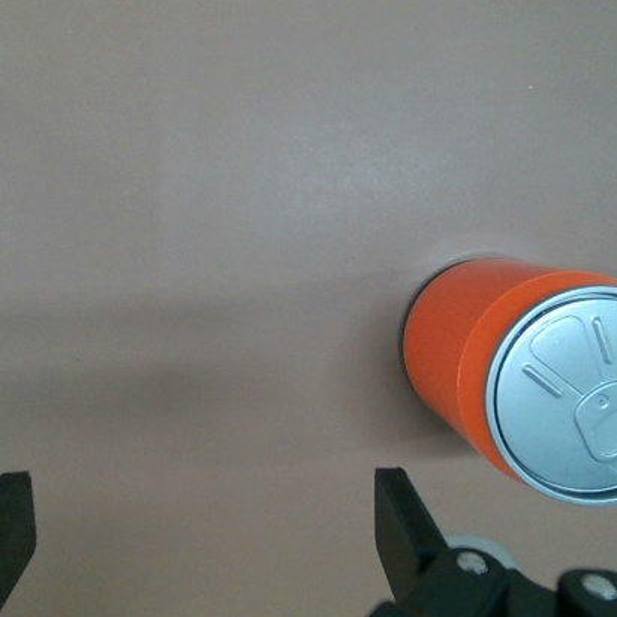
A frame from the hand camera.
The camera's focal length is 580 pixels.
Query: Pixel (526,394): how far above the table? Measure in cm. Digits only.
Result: 19.2
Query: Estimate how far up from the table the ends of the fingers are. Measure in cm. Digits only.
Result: 45.9
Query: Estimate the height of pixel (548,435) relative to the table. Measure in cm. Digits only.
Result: 19.2
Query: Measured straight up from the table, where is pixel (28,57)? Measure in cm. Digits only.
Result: 0.0
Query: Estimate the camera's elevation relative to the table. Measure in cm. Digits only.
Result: 61.6
